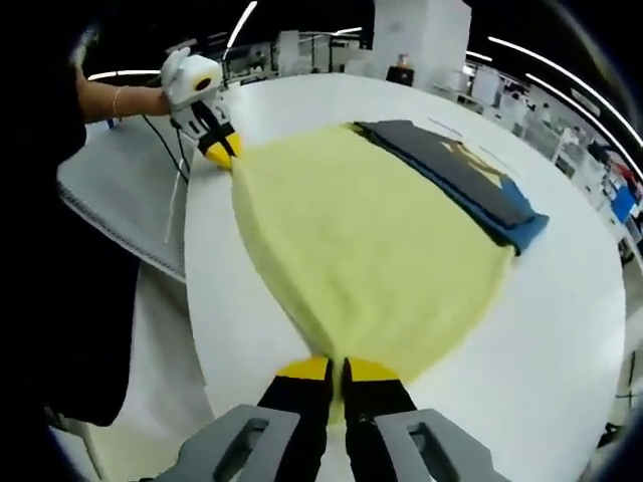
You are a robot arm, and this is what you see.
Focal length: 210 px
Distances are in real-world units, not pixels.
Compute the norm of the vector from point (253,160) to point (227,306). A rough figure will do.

22 centimeters

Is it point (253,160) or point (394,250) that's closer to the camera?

Point (394,250)

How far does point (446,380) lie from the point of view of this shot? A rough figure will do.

11 centimeters

